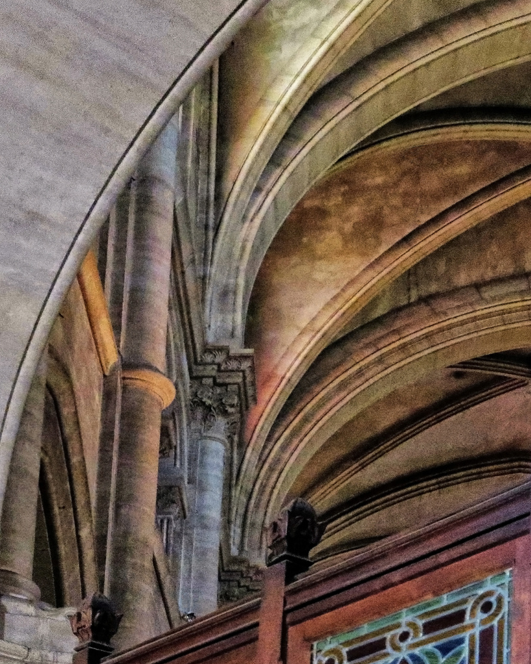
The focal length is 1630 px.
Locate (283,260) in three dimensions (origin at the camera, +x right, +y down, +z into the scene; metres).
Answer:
(0.18, -0.72, 16.50)

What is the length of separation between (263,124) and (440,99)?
301cm

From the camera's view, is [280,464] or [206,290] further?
[280,464]

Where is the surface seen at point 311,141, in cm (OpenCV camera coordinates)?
(36, -152, 1306)

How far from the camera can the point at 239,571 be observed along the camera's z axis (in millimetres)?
16165

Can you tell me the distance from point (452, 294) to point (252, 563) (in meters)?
3.73

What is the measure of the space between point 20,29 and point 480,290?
40.1 ft

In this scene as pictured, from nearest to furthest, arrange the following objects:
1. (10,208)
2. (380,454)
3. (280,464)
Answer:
(10,208), (280,464), (380,454)

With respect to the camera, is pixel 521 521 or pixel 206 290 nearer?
pixel 521 521

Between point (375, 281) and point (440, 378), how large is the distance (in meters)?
4.44

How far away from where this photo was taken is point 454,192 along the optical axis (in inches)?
645

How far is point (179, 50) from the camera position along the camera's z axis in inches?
240

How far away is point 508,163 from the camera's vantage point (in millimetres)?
16440

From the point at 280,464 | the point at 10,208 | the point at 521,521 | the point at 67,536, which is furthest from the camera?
the point at 280,464

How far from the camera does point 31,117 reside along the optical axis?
5.92 metres

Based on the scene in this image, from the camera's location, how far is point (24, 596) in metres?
7.05

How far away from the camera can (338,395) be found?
17622mm

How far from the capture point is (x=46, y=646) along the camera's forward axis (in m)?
6.84

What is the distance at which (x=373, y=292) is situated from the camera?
16437 mm

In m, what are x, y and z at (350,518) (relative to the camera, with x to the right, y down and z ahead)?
(1.16, 2.53, 22.19)

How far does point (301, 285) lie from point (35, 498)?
918cm

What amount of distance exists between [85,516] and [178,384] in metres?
3.23

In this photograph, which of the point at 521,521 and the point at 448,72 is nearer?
the point at 521,521
